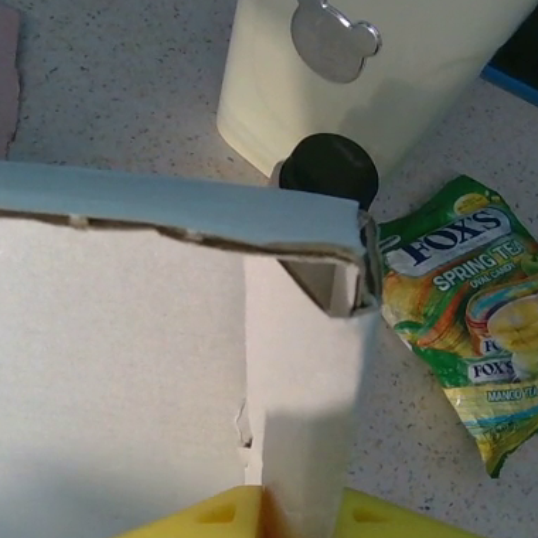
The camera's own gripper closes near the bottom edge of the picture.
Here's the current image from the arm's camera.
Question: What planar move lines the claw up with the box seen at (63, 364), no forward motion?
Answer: Go 0.052 m left and 0.005 m up.

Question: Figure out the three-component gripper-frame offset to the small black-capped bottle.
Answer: Should be 0.018 m right, 0.021 m up and 0.177 m forward.

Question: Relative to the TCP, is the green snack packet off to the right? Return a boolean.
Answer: True

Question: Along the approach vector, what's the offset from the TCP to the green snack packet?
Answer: 0.204 m or so.

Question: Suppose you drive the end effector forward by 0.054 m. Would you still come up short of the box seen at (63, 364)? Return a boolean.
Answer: False

